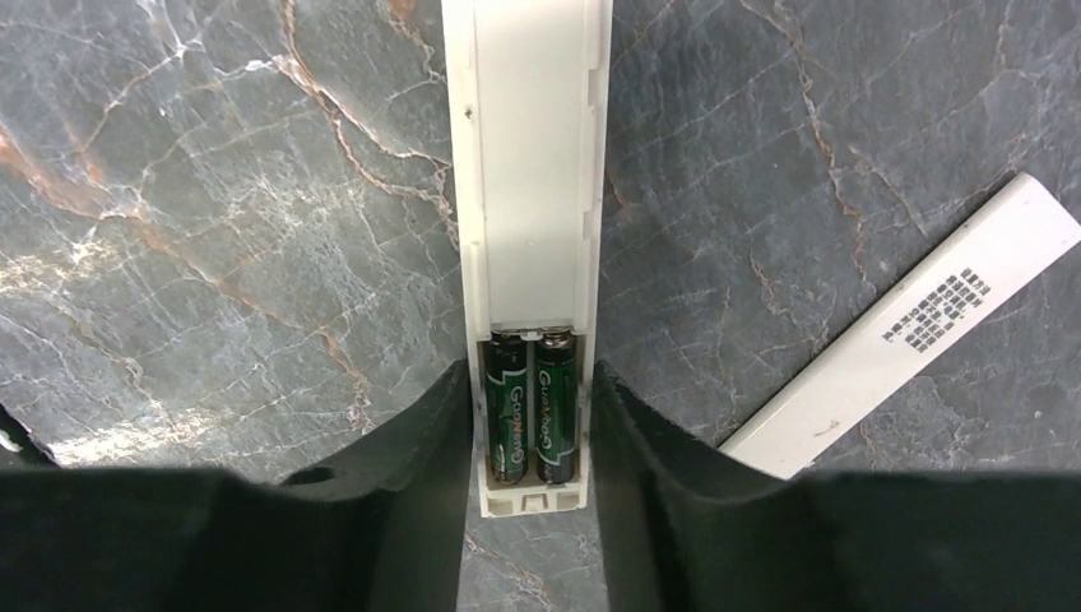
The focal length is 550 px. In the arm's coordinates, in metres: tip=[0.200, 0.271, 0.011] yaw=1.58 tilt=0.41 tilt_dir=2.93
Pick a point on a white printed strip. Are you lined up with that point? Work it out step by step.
White printed strip: pixel (1022, 230)
Spot straight below the gripper: (531, 369)
Gap right in the image ≈ 0.125 m
Gap up in the image ≈ 0.037 m
Image right, in the arm's axes = (cos(yaw), sin(yaw)) = (cos(1.58), sin(1.58)) = (-0.009, 1.000)
Image up, in the arm's axes = (-sin(yaw), cos(yaw)) = (-1.000, -0.009)
Move = gap right × image right + gap up × image up = 0.125 × (-0.009, 1.000) + 0.037 × (-1.000, -0.009) = (-0.038, 0.125) m
Goal = tip + move = (0.200, 0.271) + (-0.038, 0.125) = (0.162, 0.396) m
Length of the move = √((-0.038)² + 0.125²) = 0.131 m
Lined up (within 0.02 m)? 0.131 ≥ 0.02, so no
